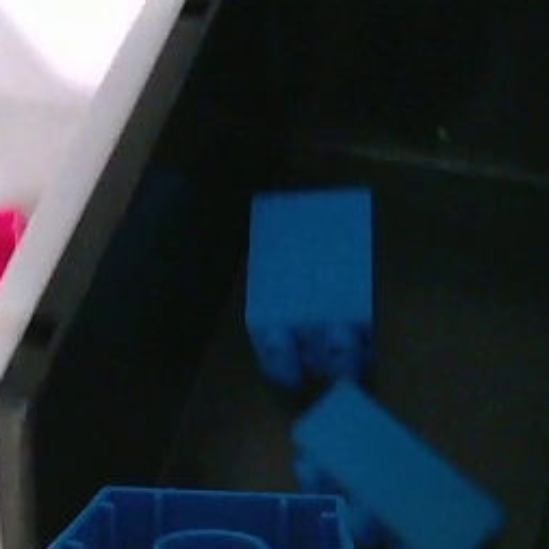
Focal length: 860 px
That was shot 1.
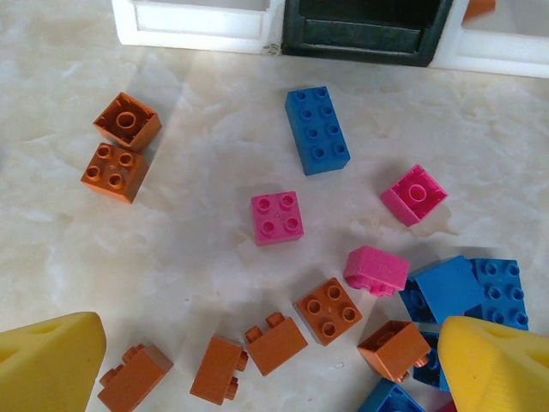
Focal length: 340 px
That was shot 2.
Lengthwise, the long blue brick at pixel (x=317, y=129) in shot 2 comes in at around seven centimetres.
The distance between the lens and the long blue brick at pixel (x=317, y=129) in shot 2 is twenty-five centimetres.
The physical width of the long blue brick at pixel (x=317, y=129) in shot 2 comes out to three centimetres.
